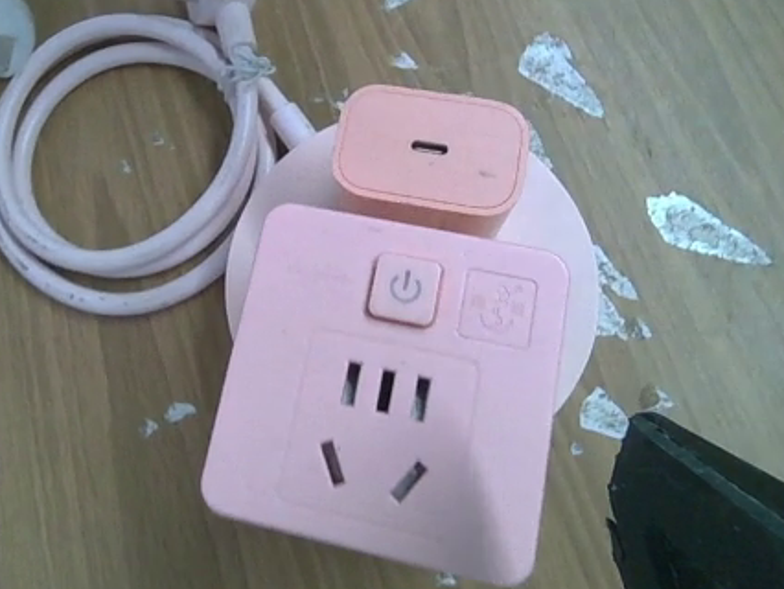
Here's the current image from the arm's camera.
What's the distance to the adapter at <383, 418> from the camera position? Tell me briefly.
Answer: That's 5.1 inches.
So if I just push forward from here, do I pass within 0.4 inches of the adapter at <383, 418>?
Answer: No
